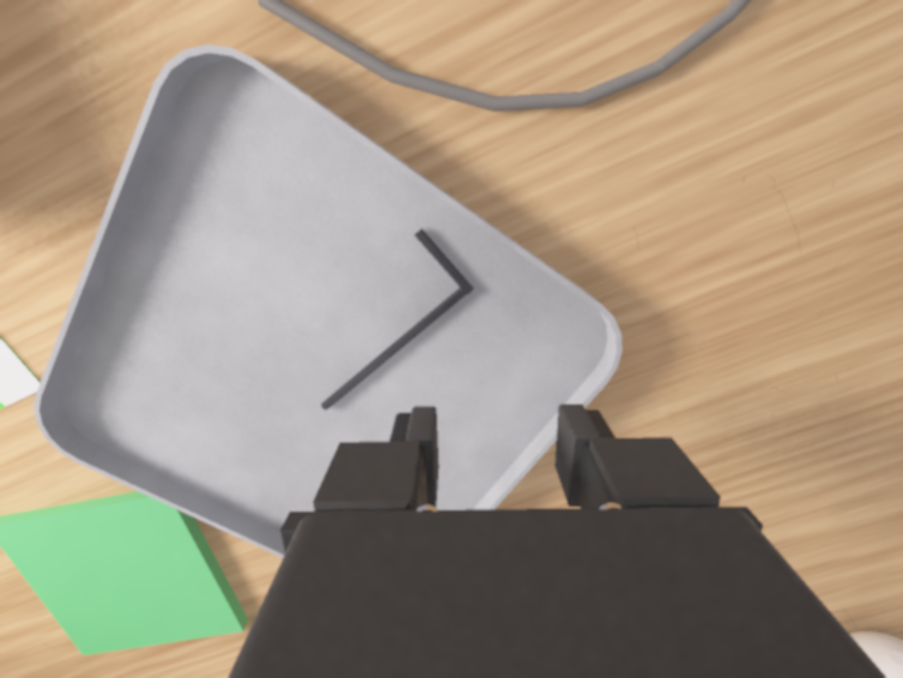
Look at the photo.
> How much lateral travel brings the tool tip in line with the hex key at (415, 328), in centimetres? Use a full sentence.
The horizontal offset in the image from the tool tip to the hex key at (415, 328) is 2.8 centimetres left.
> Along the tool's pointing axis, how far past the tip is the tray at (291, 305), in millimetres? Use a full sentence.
Counting only the direction the gripper points, the tray at (291, 305) is ahead of the jaw tips by 50 millimetres.
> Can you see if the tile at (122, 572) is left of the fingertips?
yes
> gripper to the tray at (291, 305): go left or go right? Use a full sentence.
Compared with the jaws, the tray at (291, 305) is off to the left.
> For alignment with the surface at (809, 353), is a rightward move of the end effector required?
yes
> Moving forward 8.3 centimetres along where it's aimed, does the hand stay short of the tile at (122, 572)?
no
